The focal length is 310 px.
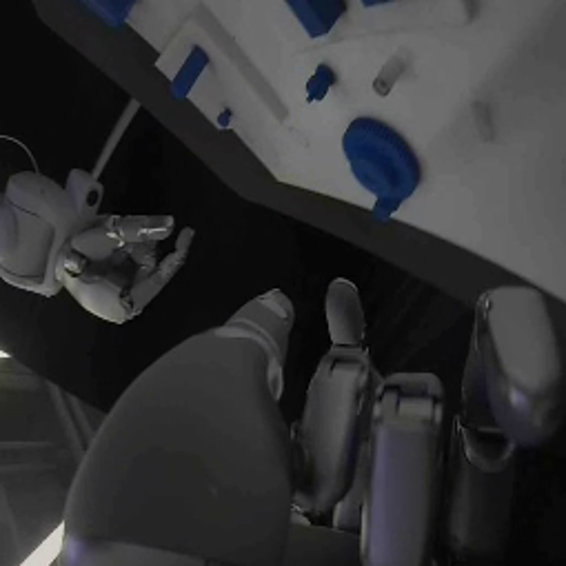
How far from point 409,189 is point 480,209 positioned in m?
0.051

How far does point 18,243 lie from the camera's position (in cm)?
24.6

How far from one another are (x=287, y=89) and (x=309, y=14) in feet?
0.377

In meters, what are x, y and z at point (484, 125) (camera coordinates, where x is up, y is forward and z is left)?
(0.067, 0.126, -0.100)

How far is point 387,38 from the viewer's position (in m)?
0.131

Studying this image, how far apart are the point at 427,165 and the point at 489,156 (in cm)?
5.1

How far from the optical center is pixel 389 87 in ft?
0.476

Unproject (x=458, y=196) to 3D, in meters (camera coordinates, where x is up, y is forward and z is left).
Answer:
(0.051, 0.184, -0.119)

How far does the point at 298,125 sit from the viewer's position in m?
0.272

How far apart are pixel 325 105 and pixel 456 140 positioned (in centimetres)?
10.5

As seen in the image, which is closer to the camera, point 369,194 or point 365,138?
point 365,138

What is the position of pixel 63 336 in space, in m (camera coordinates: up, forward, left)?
(-0.168, 1.212, 1.070)

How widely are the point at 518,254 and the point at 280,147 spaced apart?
25.8 cm

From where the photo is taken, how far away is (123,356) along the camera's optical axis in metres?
1.337

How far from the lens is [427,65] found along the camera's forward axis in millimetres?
127

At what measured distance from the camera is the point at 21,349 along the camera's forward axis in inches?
45.49

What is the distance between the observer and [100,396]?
1354mm

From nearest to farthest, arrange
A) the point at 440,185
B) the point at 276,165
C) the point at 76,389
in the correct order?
the point at 440,185, the point at 276,165, the point at 76,389

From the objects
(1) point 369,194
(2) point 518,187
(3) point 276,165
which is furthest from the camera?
(3) point 276,165

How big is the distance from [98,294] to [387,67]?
0.301 meters

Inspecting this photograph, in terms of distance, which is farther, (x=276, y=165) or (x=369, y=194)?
(x=276, y=165)

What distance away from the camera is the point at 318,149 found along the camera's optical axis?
0.287 meters

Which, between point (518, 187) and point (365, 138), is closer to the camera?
point (518, 187)
